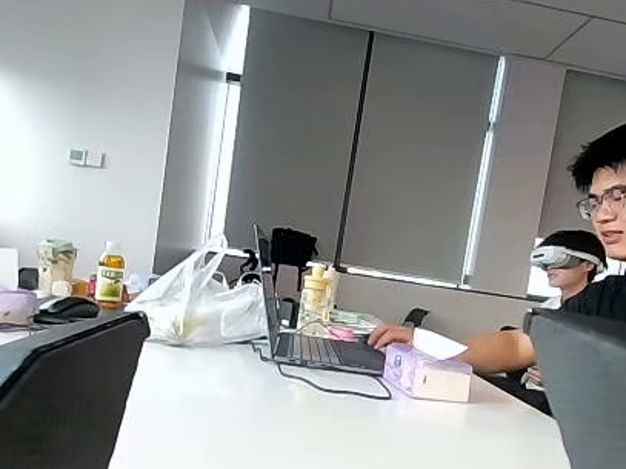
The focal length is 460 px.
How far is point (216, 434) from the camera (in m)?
0.439
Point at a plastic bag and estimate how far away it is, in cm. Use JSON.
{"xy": [193, 308], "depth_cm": 85.9}
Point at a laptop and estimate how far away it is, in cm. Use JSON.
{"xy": [294, 349], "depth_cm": 88.4}
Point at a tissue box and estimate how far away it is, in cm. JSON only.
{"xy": [425, 377], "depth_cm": 68.6}
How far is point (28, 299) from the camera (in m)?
0.810
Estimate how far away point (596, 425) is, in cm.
7.4
